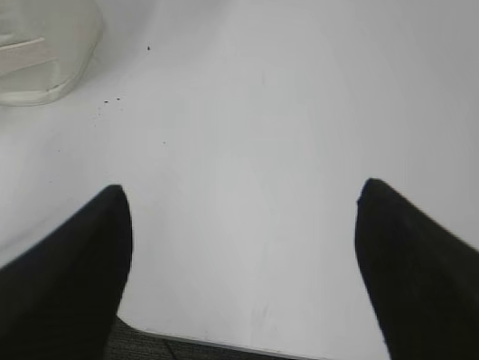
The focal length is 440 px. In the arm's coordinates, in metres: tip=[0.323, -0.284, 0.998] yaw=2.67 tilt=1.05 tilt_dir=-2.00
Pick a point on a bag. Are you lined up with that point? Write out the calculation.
Bag: pixel (32, 21)
Going straight down, the gripper lands at: (265, 348)
Offset right in the picture ≈ -0.166 m
Offset up in the picture ≈ 0.215 m
Picture right, in the arm's axes = (cos(yaw), sin(yaw)) = (cos(2.67), sin(2.67)) = (-0.891, 0.454)
Picture up, in the arm's axes = (-sin(yaw), cos(yaw)) = (-0.454, -0.891)
Move = offset right * picture right + offset up * picture up = -0.166 * (-0.891, 0.454) + 0.215 * (-0.454, -0.891) = (0.050, -0.267) m
Target = tip + move = (0.323, -0.284) + (0.050, -0.267) = (0.373, -0.551) m
Length of the move = sqrt(0.050^2 + (-0.267)^2) = 0.272 m
Lined up (within 0.02 m)? 0.272 >= 0.02, so no
